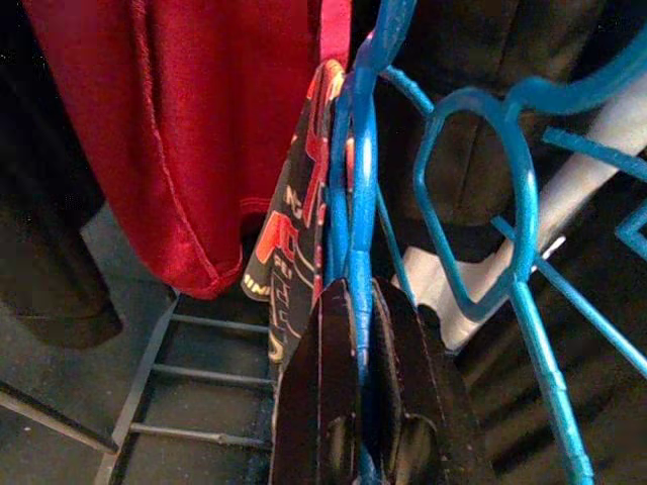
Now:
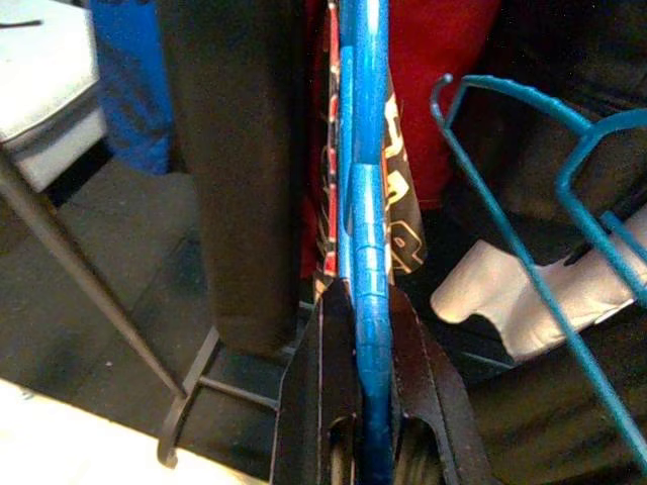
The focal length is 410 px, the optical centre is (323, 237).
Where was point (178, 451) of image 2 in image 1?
out of view
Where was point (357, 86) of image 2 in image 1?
moved
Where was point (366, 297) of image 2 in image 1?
moved
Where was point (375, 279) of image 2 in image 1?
moved
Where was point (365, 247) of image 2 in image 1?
moved
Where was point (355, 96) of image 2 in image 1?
moved
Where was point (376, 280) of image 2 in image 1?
moved
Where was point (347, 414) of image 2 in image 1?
on the gripper
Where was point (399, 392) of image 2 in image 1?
on the gripper
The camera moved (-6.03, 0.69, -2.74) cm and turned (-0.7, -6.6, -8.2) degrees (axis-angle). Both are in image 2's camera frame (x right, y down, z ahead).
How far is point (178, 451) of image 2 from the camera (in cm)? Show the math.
Match in image 1: out of view, so can't triangulate
Depth by eye ≈ 83.2 cm
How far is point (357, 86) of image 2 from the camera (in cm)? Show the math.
Match in image 1: it moved, so can't triangulate
Depth by eye ≈ 9.1 cm
